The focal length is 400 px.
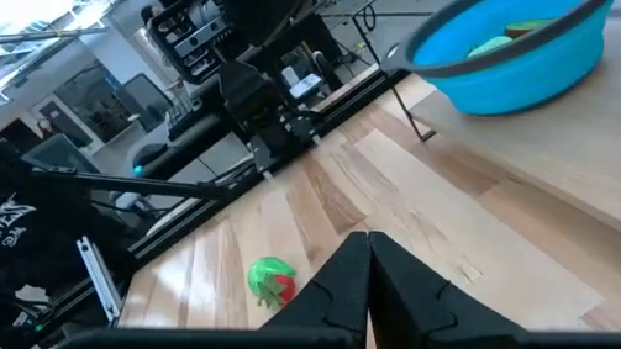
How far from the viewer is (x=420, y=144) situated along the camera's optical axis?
0.513 m

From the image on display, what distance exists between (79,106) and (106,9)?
1.106m

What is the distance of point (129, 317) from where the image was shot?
61.9 centimetres

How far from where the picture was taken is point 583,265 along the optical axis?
267 millimetres

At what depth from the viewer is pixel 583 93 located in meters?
0.325

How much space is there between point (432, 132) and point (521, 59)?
0.687 ft

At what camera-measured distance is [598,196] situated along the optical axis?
0.813 ft

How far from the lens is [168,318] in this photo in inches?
21.47

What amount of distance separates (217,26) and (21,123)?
5101 millimetres

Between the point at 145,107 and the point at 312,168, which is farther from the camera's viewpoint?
the point at 145,107

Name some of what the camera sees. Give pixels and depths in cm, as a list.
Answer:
- blue bowl (515,42): 28.9 cm

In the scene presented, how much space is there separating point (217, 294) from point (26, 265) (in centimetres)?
123.1

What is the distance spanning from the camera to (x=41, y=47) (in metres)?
4.352

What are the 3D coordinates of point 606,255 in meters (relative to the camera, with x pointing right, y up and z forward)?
(0.203, -0.056, 0.262)

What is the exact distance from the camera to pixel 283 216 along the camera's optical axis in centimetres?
58.0

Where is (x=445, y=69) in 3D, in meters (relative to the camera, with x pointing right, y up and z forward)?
(0.112, 0.087, 0.330)

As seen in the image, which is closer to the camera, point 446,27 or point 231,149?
point 446,27

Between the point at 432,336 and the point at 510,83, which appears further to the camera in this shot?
the point at 510,83
